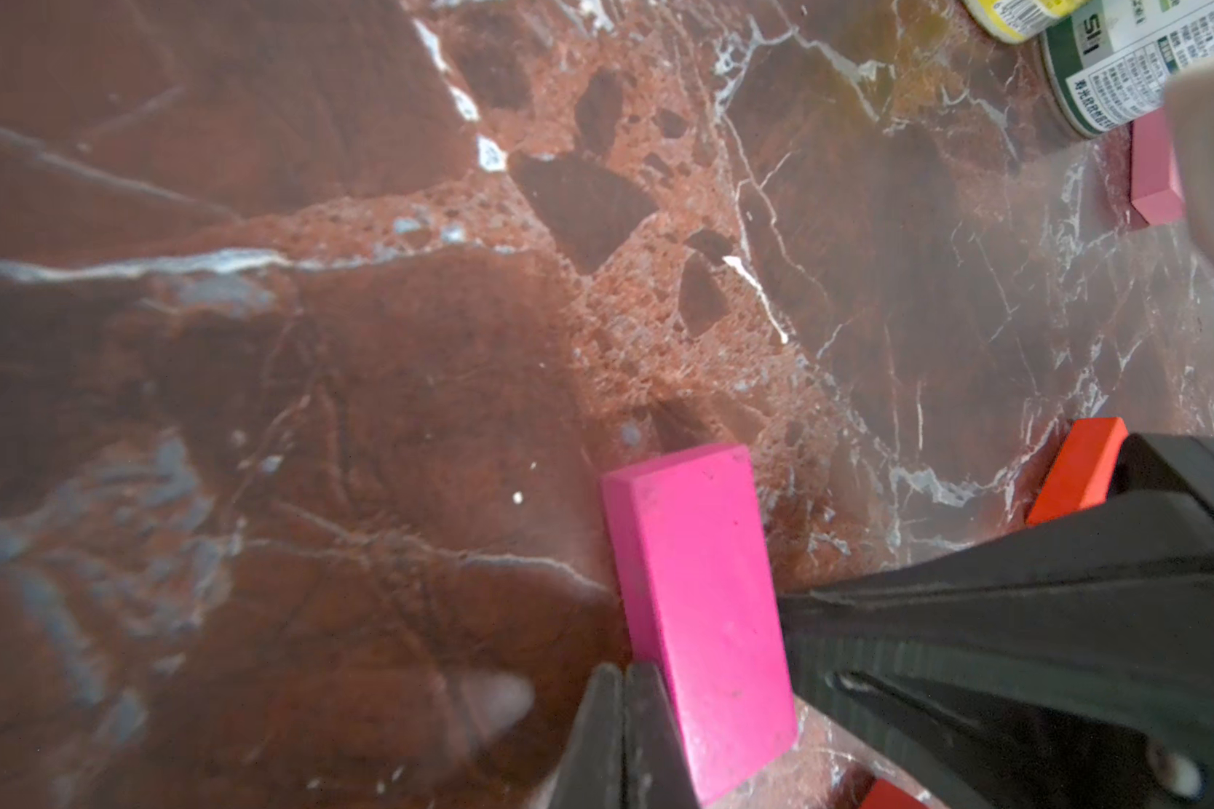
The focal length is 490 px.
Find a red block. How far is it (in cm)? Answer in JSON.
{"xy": [1082, 471], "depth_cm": 18.1}
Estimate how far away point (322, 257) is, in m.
0.081
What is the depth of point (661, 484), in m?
0.091
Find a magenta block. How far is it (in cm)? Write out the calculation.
Location: (680, 501)
Endpoints: (671, 454), (736, 785)
Span in pixels = sqrt((736 - 671)^2 + (785 - 454)^2) = 337 px
True span: about 6.2 cm
Distance = focal length * true span / span in pixels = 490 * 6.2 / 337 = 9.0 cm
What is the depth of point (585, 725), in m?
0.076
